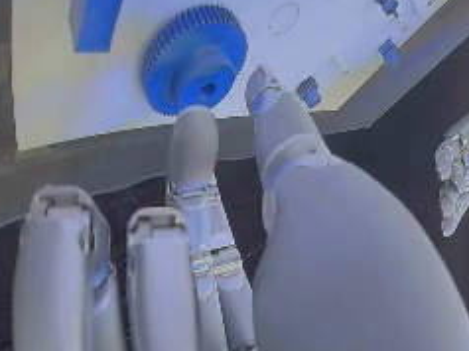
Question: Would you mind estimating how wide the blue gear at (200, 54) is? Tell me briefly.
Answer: I'd estimate 5.5 cm.

